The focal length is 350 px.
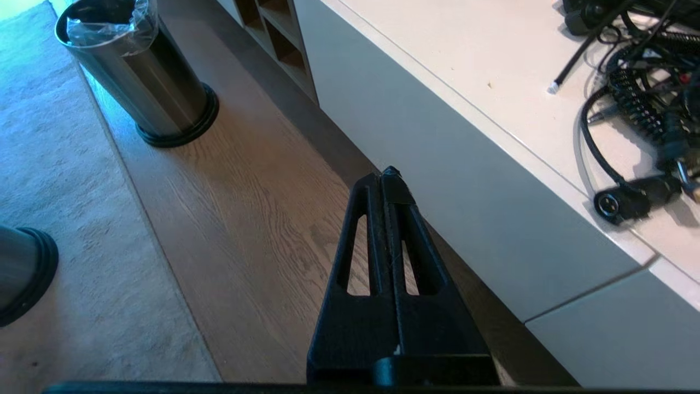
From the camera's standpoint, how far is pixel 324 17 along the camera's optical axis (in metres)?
0.50

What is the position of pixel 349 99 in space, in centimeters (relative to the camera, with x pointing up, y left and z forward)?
(17.2, -0.1, 61.2)

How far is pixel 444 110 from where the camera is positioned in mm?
389

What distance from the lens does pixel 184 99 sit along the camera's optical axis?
85.6cm

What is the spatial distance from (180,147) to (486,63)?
79.0 cm

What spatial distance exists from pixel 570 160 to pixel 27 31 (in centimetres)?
167.7

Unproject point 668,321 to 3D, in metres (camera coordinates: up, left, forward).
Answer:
(-0.106, -0.274, 0.295)

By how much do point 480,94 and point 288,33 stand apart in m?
0.45

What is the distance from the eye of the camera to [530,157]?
1.107ft

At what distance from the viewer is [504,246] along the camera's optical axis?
0.46 meters

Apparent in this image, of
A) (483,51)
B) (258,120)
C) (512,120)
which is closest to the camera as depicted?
(512,120)

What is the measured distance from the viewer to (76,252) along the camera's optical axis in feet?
2.60

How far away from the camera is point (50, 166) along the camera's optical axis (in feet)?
3.02

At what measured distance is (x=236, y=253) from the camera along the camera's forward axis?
76.3cm

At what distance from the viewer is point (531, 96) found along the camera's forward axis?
0.37 metres

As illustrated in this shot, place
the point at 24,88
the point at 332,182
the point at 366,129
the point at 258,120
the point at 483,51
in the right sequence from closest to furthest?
the point at 483,51 < the point at 366,129 < the point at 332,182 < the point at 258,120 < the point at 24,88

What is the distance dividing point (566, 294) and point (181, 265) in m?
0.71

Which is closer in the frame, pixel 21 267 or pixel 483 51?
pixel 483 51

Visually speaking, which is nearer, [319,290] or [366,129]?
[366,129]

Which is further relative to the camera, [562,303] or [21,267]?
[21,267]

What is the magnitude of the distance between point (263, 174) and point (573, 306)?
0.68 metres

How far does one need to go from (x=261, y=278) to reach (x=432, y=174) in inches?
16.76

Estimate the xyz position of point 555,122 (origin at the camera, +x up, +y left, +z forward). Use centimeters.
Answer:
(7.7, -21.1, 35.2)
